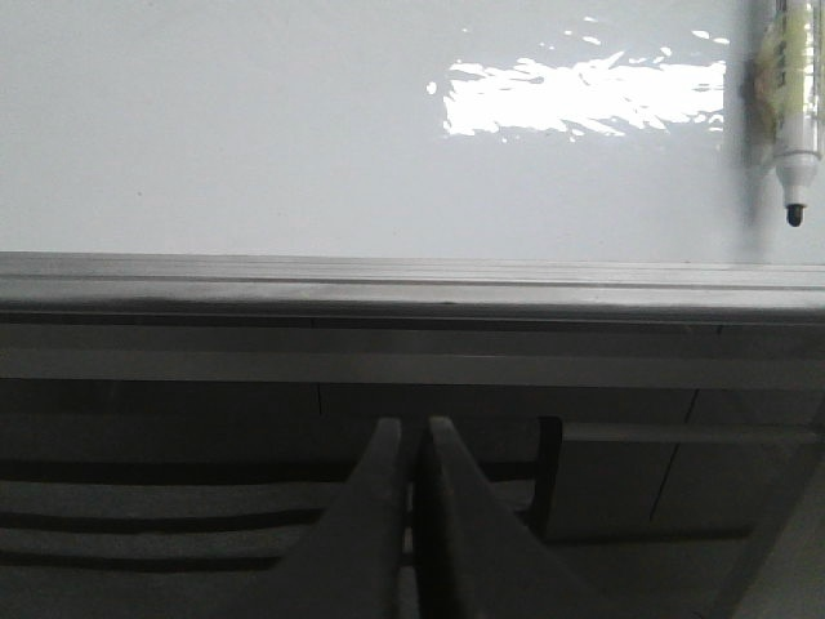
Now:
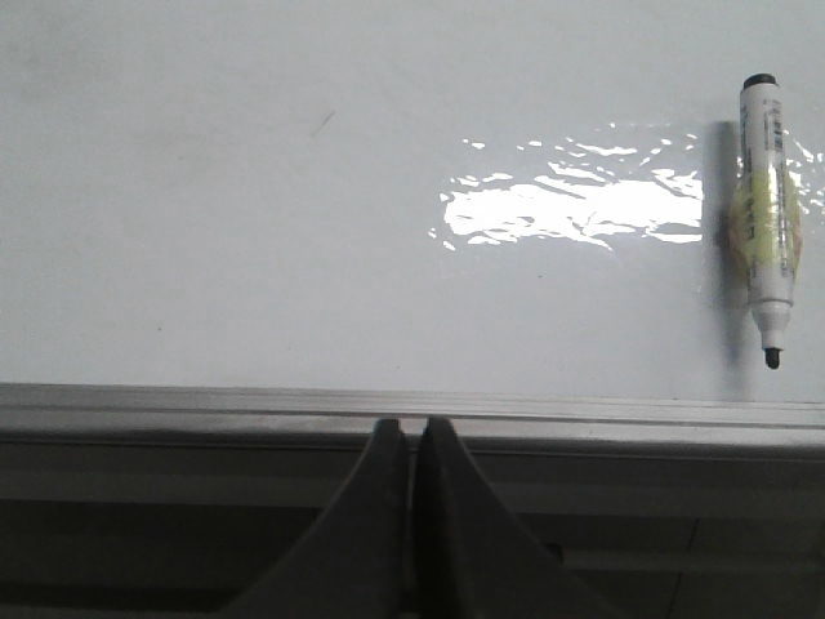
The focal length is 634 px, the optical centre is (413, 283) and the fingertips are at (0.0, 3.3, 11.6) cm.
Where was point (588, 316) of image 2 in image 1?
[598, 179]
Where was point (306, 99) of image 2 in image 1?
out of view
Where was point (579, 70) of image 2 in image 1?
out of view
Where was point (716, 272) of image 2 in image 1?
[737, 128]
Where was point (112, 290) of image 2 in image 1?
[87, 152]
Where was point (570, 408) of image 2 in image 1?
[577, 273]
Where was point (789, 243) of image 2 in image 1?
[821, 90]
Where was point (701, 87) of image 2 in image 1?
out of view
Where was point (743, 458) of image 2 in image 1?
[755, 320]
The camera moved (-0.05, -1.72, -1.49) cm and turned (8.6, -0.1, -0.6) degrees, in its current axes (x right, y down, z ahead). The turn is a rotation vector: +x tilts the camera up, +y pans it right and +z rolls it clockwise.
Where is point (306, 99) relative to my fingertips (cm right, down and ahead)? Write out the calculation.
In image 1: out of view, so can't triangulate
Estimated depth ≈ 30.3 cm
Right of the camera = (x - centre x) * depth / focal length = (306 - 413) * 30.3 / 634 = -5.1 cm
Down from the camera = (y - centre y) * depth / focal length = (99 - 283) * 30.3 / 634 = -8.8 cm
From the fingertips = (right, down, depth) - fingertips = (-5.1, -8.8, 30.3) - (0.0, 3.3, 11.6) = (-5.1, -12.1, 18.7) cm
Between the fingers? no
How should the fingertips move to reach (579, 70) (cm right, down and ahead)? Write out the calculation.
In image 1: out of view, so can't triangulate
Estimated depth ≈ 30.6 cm
Right of the camera = (x - centre x) * depth / focal length = (579 - 413) * 30.6 / 634 = 8.0 cm
Down from the camera = (y - centre y) * depth / focal length = (70 - 283) * 30.6 / 634 = -10.3 cm
From the fingertips = (right, down, depth) - fingertips = (8.0, -10.3, 30.6) - (0.0, 3.3, 11.6) = (8.0, -13.6, 19.0) cm
Between the fingers? no
